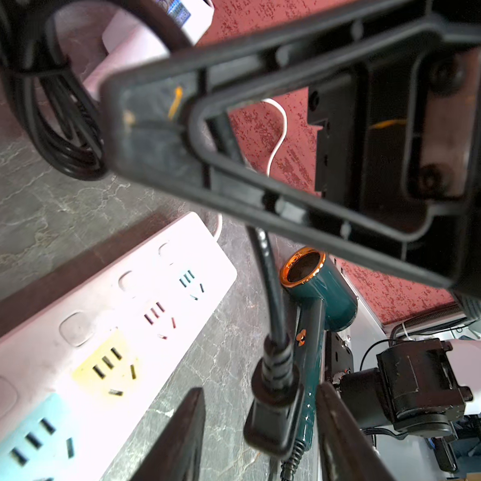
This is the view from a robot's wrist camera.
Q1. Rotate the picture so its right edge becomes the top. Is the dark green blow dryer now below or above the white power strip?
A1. Above

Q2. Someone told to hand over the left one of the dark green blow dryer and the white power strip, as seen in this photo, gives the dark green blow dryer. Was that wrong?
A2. Yes

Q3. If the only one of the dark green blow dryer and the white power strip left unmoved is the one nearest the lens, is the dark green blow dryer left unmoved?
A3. No

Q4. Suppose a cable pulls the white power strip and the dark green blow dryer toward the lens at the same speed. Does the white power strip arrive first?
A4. Yes

